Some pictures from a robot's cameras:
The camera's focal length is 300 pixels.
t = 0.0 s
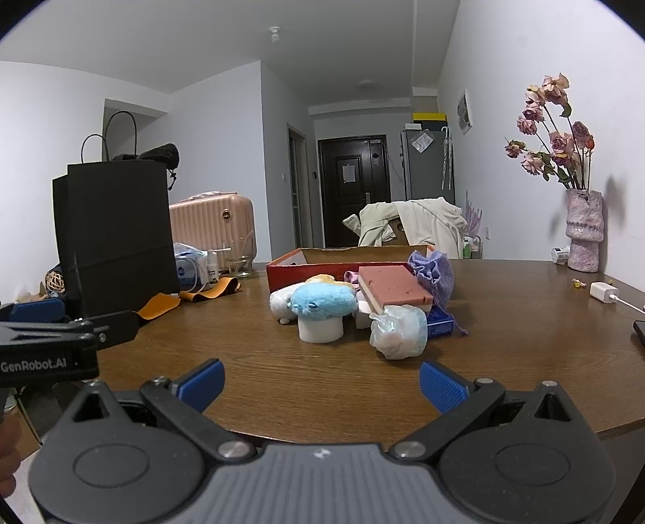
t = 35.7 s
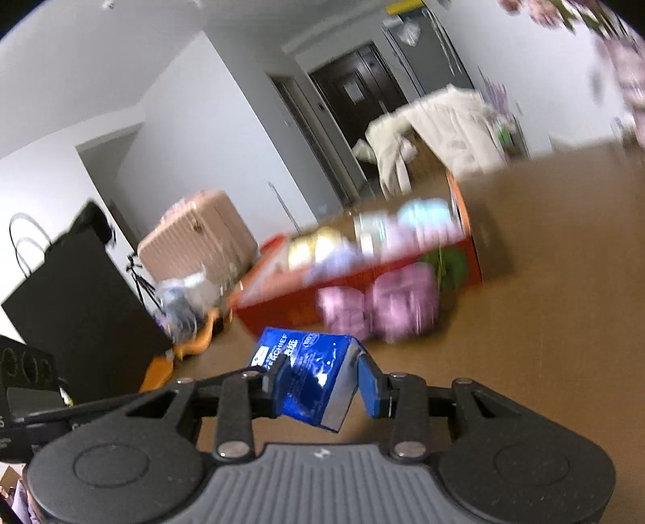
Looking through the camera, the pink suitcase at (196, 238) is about two feet away.
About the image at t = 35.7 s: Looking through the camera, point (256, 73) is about nine feet away.
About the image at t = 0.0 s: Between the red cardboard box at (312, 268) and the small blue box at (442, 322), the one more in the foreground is the small blue box.
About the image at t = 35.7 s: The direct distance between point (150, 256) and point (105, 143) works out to eleven feet.
